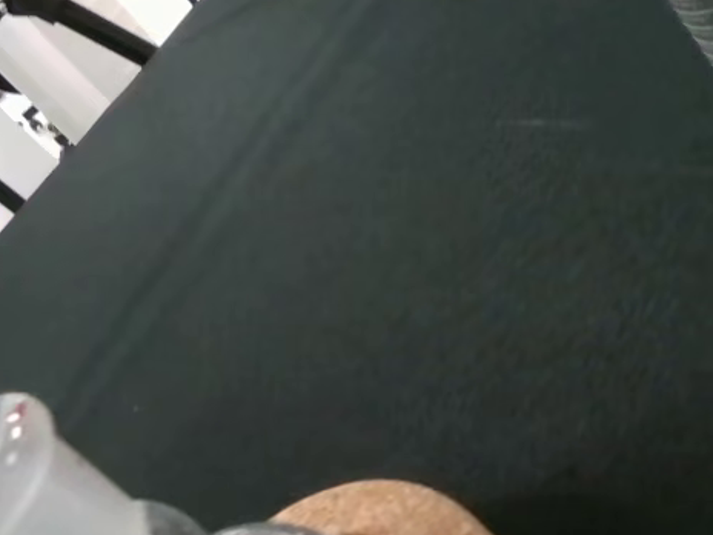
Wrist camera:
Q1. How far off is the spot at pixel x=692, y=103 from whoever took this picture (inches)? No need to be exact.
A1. 9 inches

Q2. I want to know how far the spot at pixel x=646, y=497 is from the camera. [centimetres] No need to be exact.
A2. 16 centimetres

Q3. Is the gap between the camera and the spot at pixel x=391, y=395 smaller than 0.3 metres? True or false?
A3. true

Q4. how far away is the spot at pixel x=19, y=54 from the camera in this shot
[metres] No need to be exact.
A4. 2.66 metres

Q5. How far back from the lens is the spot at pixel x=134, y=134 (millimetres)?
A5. 543 millimetres

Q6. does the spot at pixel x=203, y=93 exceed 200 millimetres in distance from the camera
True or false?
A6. true

